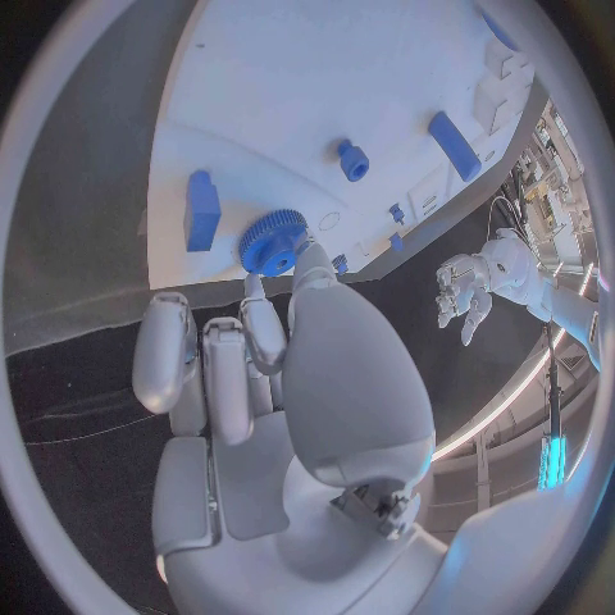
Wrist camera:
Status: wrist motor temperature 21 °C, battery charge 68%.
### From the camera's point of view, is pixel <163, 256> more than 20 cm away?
No

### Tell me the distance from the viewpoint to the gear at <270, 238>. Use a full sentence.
Along the camera's viewing axis, the gear at <270, 238> is 11 cm out.

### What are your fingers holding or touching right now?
My thumb and a finger are touching a blue gear.

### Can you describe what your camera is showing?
I see my grey robotic hand reaching for a blue gear on a white surface with other blue parts, while another robotic hand is visible off to the right.

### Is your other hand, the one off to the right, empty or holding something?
It looks empty.

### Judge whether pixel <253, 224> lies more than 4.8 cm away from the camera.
Yes

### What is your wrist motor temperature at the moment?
My wrist motor temperature is 21 °C.

